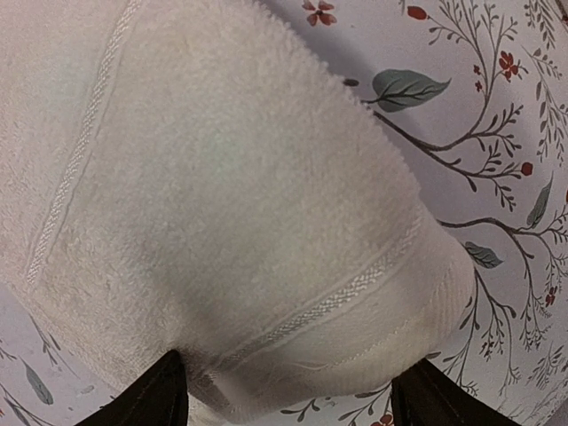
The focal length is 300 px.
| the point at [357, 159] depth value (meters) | 0.087 |
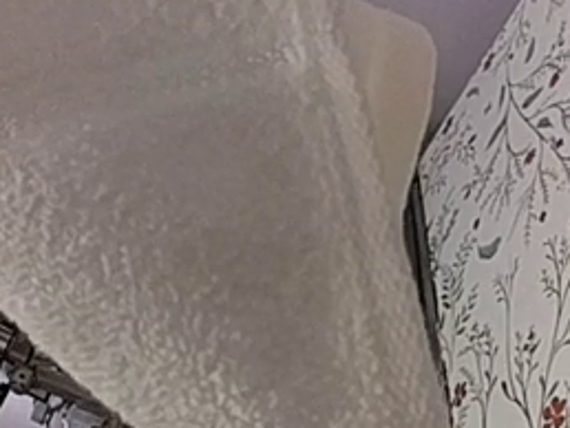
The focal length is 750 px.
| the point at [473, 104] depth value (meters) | 0.568 |
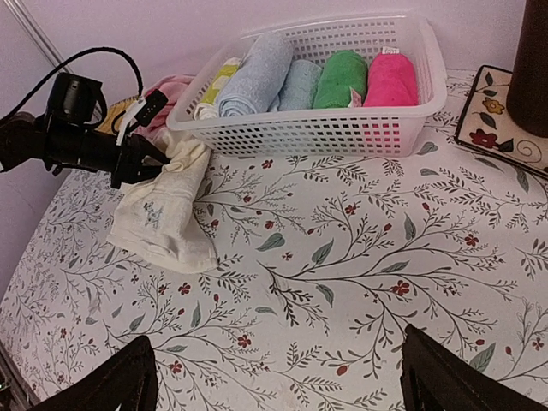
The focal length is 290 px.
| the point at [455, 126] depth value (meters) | 0.333 |
